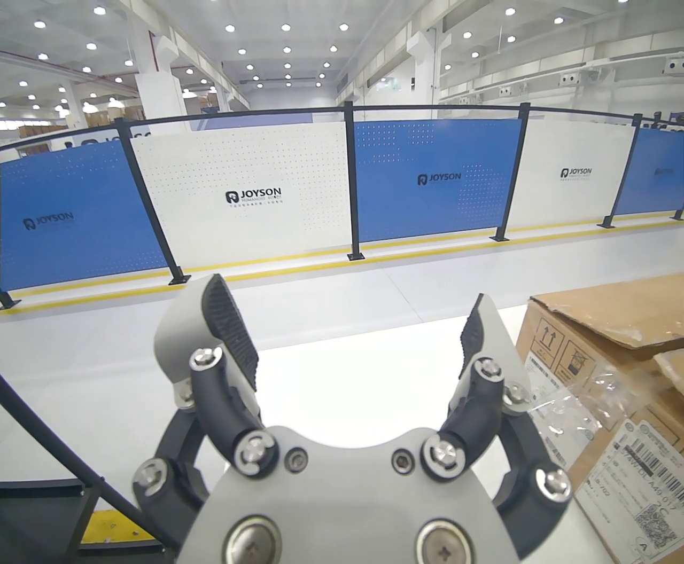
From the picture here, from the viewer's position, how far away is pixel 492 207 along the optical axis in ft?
7.342

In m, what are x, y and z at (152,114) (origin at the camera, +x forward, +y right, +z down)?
(3.805, -3.063, -2.641)

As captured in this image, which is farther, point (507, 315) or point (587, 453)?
point (507, 315)

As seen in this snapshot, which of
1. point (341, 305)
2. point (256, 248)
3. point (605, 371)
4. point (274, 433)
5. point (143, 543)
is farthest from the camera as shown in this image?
point (256, 248)

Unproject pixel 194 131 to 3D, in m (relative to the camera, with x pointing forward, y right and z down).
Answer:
(1.571, -0.971, -0.959)

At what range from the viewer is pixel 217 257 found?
2025 mm

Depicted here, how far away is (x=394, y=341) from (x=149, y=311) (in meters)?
1.971

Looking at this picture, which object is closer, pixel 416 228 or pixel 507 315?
pixel 507 315

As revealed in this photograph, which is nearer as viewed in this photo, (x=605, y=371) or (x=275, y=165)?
(x=605, y=371)

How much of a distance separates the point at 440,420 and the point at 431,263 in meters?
1.829

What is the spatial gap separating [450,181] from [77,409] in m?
2.696

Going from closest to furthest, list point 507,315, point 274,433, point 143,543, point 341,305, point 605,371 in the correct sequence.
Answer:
point 274,433 < point 605,371 < point 507,315 < point 143,543 < point 341,305

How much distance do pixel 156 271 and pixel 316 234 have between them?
1330 mm

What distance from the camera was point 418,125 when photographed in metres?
1.810

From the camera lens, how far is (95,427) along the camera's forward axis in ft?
3.287

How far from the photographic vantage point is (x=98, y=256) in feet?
5.774

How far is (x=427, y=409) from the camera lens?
14.04 inches

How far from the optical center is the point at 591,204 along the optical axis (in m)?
2.409

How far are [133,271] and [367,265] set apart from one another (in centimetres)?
180.6

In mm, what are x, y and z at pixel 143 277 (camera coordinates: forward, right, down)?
(2021, -1660, -37)

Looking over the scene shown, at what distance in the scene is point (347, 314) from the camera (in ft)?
5.052

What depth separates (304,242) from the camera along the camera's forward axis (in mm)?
2097

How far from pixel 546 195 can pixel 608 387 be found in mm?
2803
